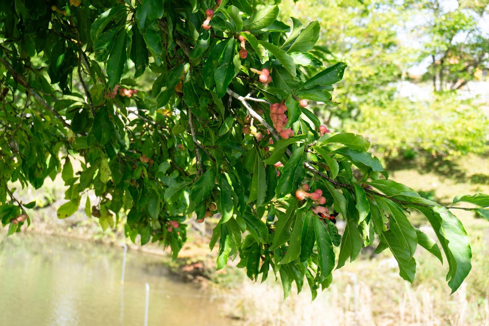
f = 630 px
The pink fruit cluster at x=280, y=120 sits 1.25 m from the camera.
Comparing the glossy green leaf at x=117, y=60 and the green leaf at x=451, y=242, the smaller distance from the camera belongs to the green leaf.
Of the thin twig at x=194, y=141 and the surface at x=321, y=181, the shallower in depth is the surface at x=321, y=181.
The surface at x=198, y=87 lies at roughly 1.41 m from the camera.
The camera sees the surface at x=366, y=235 at a depth of 1.21 m.
The surface at x=131, y=37 sits 1.37 m from the camera.
